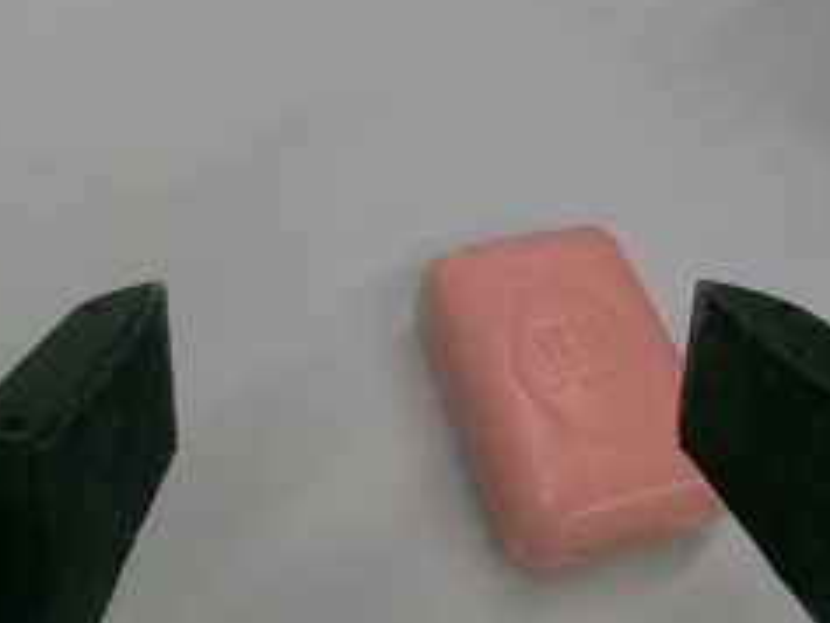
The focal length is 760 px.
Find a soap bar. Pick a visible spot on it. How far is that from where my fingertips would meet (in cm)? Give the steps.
Where the fingertips would meet: at (419, 330), depth ≈ 11.2 cm
Soap bar: at (555, 351), depth ≈ 17.1 cm
Forward = object depth − fingertip depth = 17.1 − 11.2 = 5.9 cm
Right of the fingertips ≈ 3.6 cm
Down from the fingertips ≈ 0.8 cm
Straight-line distance = √(forward² + right² + down²) = √(5.9² + 3.6² + 0.8²) = 7.0 cm
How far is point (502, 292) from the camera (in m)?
0.18
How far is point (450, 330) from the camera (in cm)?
17.9
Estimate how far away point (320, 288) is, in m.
0.21
